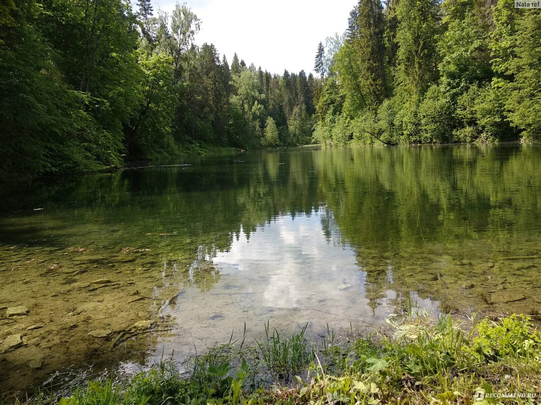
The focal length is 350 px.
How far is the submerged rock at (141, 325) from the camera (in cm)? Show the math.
Endpoints: (130, 326), (152, 324)
Physical span ≈ 22.0 cm
Span in pixels = √((152 - 130)² + (326 - 324)²) = 22 px
Distance = focal length · physical span / span in pixels = 350 · 22.0 / 22 = 350.0 cm
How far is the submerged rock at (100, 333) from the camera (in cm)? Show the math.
Endpoints: (88, 333), (111, 333)
Physical span ≈ 22.0 cm
Span in pixels = 111 - 88 = 23 px
Distance = focal length · physical span / span in pixels = 350 · 22.0 / 23 = 334.8 cm
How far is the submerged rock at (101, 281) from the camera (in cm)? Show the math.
Endpoints: (90, 282), (111, 280)
Physical span ≈ 27.5 cm
Span in pixels = √((111 - 90)² + (282 - 280)²) = 21 px
Distance = focal length · physical span / span in pixels = 350 · 27.5 / 21 = 458.3 cm
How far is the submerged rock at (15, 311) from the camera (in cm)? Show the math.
Endpoints: (5, 313), (28, 309)
Physical span ≈ 25.3 cm
Span in pixels = √((28 - 5)² + (313 - 309)²) = 23 px
Distance = focal length · physical span / span in pixels = 350 · 25.3 / 23 = 385.0 cm
